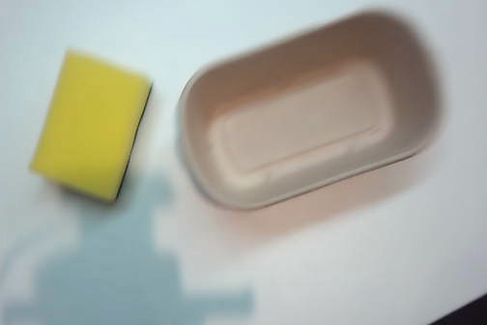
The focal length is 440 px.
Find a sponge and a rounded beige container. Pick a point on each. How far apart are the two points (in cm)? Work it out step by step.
Sponge: pixel (82, 153), depth ≈ 34.2 cm
Rounded beige container: pixel (303, 112), depth ≈ 36.4 cm
Gap in the image plane ≈ 18.1 cm
Depth gap = 36.4 - 34.2 = 2.2 cm
Total distance = sqrt(gap in the image plane^2 + depth gap^2) = sqrt(18.1^2 + 2.2^2) = 18.2 cm
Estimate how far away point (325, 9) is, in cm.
36.6
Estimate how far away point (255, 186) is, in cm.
36.3
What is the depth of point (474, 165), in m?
0.35
